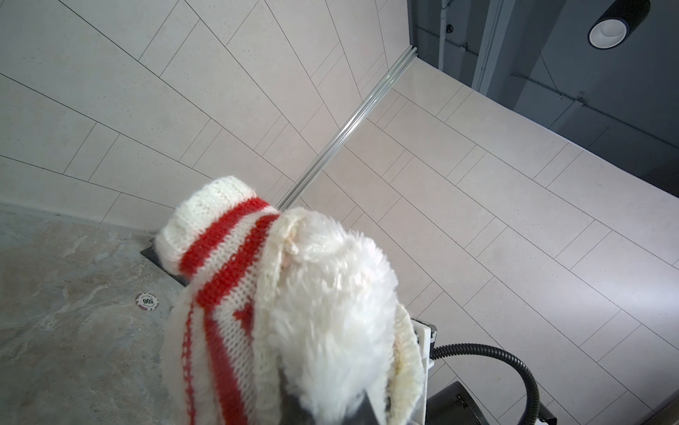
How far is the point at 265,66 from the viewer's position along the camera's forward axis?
1.869ft

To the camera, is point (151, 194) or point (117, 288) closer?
point (117, 288)

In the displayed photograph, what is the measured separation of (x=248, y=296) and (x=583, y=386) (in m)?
0.835

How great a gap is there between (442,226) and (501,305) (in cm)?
24.4

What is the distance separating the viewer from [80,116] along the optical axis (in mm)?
425

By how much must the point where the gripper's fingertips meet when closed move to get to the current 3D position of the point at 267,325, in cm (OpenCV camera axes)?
(-1.8, -2.1, -1.9)

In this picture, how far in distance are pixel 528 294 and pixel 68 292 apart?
38.43 inches

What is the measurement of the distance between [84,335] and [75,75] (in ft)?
1.288

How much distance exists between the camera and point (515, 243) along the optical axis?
646 mm

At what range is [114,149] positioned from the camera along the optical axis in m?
0.489

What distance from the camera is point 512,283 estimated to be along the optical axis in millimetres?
631

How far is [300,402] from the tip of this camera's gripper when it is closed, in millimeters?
31

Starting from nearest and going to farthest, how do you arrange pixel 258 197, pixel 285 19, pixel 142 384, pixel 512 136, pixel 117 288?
1. pixel 258 197
2. pixel 142 384
3. pixel 117 288
4. pixel 285 19
5. pixel 512 136

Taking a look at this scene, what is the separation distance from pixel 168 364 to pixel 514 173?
0.861 m

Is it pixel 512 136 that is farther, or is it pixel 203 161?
pixel 512 136

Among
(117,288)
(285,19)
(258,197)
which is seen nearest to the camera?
(258,197)

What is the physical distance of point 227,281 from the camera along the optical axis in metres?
0.083

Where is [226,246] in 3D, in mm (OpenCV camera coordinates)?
(-37, 7, 87)

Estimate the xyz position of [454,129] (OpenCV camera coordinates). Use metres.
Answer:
(0.409, -0.292, 0.764)

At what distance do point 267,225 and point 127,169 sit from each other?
0.617 m

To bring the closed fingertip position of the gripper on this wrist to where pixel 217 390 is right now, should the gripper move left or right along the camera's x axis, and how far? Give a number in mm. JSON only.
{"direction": "left", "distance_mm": 35}

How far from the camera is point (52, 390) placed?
29.4cm

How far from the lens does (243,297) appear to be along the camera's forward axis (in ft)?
0.268

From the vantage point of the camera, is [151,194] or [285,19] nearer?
[285,19]

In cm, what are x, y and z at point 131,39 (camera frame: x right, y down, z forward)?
(-33.5, -29.8, 40.5)

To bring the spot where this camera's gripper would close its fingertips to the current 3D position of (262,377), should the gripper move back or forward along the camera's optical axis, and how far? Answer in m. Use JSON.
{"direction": "back", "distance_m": 0.023}

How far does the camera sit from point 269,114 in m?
0.660
